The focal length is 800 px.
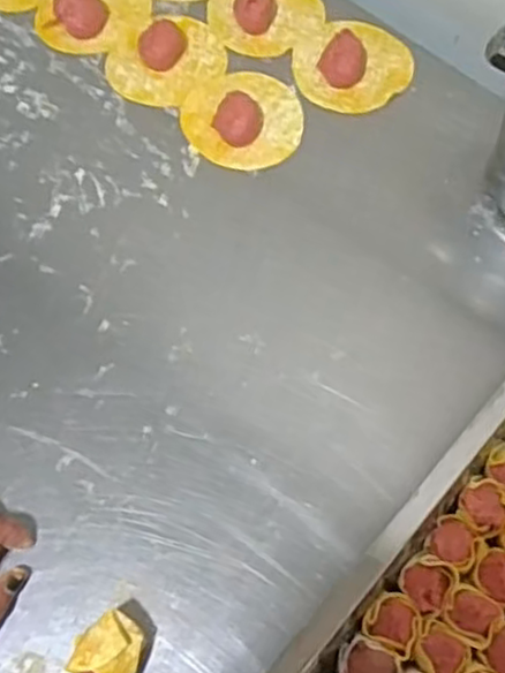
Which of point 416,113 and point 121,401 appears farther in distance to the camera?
point 416,113

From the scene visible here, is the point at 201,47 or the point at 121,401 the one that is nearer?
the point at 121,401

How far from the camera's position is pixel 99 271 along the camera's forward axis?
1.820 ft

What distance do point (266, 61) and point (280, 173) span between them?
0.10m

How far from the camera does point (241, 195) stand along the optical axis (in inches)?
22.72

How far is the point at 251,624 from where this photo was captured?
47.0 centimetres

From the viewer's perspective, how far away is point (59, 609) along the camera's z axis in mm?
476

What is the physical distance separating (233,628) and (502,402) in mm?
209

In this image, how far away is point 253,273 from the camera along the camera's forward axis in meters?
0.56

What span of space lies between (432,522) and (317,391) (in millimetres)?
116

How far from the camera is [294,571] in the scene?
479 mm

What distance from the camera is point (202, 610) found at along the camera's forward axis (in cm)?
47.3

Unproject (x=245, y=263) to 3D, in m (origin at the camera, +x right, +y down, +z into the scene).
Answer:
(-0.005, -0.050, 0.560)

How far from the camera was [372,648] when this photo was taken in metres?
0.43

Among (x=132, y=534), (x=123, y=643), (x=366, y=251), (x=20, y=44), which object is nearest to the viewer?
(x=123, y=643)

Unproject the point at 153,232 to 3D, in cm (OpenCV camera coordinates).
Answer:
(-6.8, -7.2, 56.6)

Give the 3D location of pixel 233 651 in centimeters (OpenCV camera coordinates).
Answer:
(-1.1, 18.7, 46.4)

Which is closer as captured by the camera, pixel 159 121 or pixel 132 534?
pixel 132 534

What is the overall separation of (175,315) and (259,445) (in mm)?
106

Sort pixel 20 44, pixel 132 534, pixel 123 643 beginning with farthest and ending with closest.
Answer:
pixel 20 44
pixel 132 534
pixel 123 643

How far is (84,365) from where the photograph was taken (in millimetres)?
532

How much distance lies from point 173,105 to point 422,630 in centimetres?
40.5
